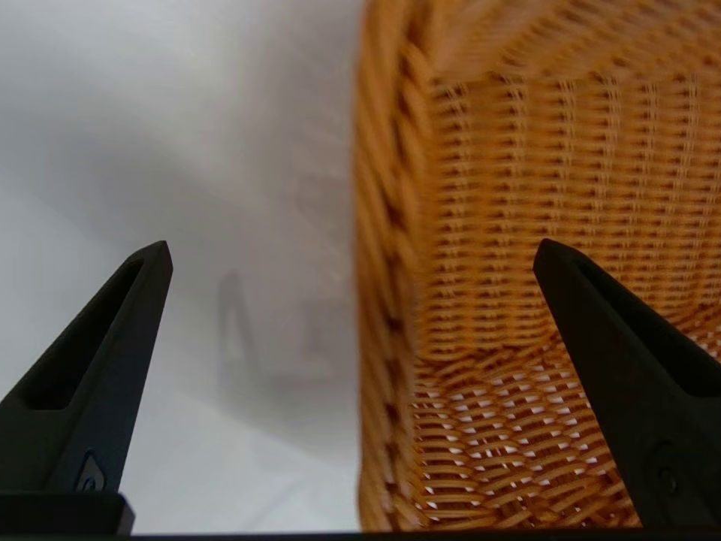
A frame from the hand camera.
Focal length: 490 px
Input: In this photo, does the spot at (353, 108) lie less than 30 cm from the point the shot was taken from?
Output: Yes.
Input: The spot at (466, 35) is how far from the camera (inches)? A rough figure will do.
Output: Depth: 7 in.
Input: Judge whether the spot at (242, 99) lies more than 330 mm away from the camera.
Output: No.
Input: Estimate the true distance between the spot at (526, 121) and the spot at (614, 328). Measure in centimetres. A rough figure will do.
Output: approx 13 cm
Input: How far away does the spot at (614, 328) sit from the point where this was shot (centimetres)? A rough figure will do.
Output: The spot at (614, 328) sits about 9 cm away.
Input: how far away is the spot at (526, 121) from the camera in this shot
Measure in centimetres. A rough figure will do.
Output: Its depth is about 20 cm.
